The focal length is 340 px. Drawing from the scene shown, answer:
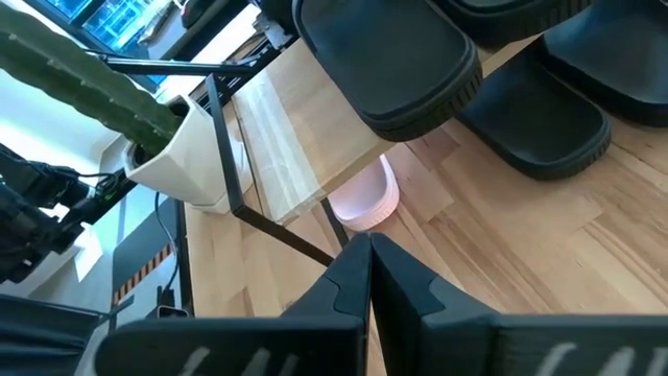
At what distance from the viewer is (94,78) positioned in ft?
1.27

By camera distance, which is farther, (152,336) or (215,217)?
(215,217)

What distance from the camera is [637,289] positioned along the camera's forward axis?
236mm

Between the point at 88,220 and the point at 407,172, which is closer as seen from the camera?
the point at 407,172

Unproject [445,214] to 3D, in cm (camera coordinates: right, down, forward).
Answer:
(10.5, 2.5, 33.7)

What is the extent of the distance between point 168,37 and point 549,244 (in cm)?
104.4

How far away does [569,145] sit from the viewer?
27.8 centimetres

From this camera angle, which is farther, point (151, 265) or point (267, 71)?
point (151, 265)

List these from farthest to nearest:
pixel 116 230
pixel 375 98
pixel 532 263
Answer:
1. pixel 116 230
2. pixel 532 263
3. pixel 375 98

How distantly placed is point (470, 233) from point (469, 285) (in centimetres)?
4.9

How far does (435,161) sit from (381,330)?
0.31m

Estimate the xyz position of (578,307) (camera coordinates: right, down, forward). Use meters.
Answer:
(0.177, 0.088, 0.248)

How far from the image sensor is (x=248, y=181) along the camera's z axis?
0.29 meters

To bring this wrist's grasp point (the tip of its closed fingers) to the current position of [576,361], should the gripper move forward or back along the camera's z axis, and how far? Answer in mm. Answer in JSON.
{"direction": "back", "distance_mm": 73}

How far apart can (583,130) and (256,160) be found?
276 millimetres

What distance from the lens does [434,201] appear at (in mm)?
350

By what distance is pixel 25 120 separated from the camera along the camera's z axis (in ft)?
8.69

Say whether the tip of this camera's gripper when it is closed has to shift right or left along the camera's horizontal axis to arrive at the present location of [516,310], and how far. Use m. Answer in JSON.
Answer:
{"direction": "right", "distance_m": 0.130}

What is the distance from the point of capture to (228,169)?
0.808ft

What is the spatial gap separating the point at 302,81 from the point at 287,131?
57mm

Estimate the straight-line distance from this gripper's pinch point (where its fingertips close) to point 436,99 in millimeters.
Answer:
120

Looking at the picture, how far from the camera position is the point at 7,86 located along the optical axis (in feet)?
8.48

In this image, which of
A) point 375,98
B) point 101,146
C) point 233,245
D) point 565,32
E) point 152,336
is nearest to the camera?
point 152,336

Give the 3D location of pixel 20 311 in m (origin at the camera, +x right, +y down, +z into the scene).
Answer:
(-1.686, 0.645, 1.769)

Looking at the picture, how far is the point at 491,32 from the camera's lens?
0.20 metres

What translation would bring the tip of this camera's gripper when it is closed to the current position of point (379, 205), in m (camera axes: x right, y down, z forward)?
(0.032, -0.001, 0.257)

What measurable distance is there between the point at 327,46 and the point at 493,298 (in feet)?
0.81
